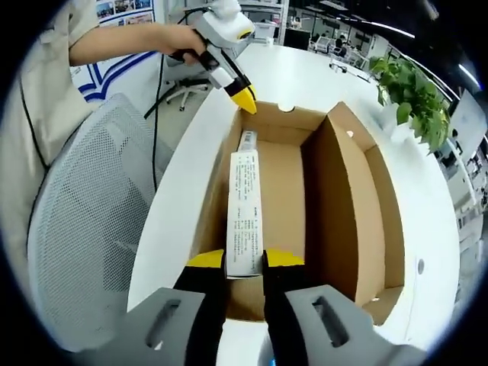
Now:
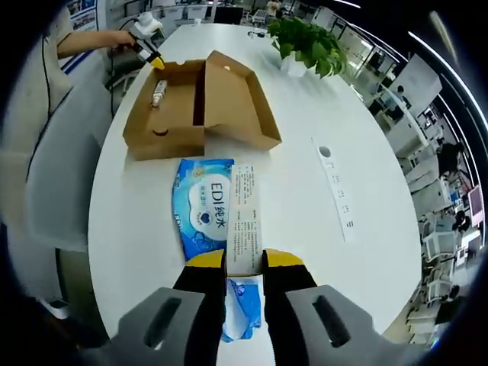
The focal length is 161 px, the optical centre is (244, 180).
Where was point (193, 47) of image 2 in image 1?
[276, 75]
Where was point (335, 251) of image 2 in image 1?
out of view
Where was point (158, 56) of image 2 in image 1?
[246, 85]
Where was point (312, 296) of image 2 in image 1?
on the gripper
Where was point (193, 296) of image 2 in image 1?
on the gripper
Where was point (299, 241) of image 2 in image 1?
out of view
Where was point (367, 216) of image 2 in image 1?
out of view
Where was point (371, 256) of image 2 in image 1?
out of view
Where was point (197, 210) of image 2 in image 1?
out of view
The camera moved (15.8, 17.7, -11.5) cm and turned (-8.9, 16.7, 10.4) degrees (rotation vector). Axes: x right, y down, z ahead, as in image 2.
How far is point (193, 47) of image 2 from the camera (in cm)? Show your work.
Match in image 1: (276, 75)
Lens distortion: too large to triangulate
Depth by eye ≈ 58.4 cm
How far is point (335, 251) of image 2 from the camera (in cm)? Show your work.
Match in image 1: out of view, so can't triangulate
Depth by eye ≈ 29.1 cm
